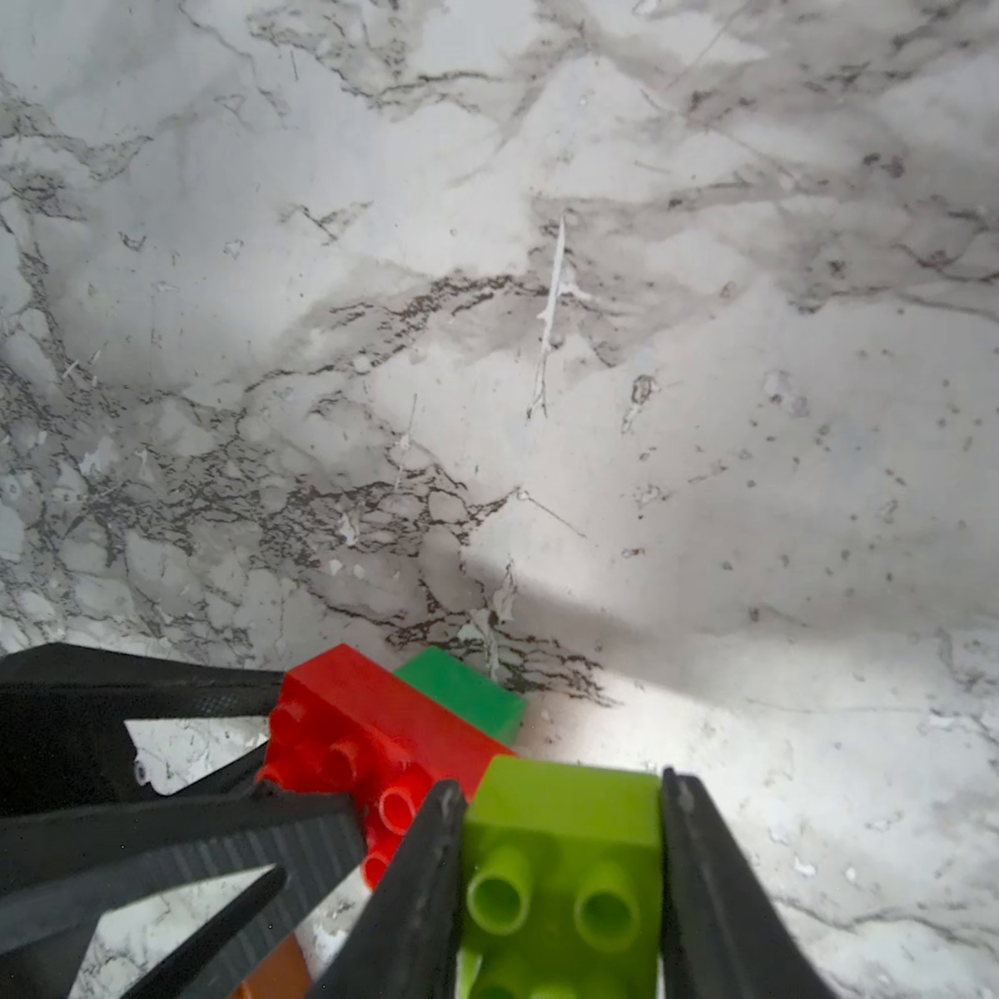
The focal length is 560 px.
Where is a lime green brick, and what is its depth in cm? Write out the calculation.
Position in the image: (559, 827)
Endpoints: (464, 877), (661, 882)
Apparent size = √((661 - 464)² + (882 - 877)²) = 197 px
True size ≈ 2.7 cm
Depth = focal length × true size / apparent size = 560 × 2.7 / 197 = 7.7 cm
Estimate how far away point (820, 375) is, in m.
0.125
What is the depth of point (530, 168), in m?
0.146
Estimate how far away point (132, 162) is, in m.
0.197
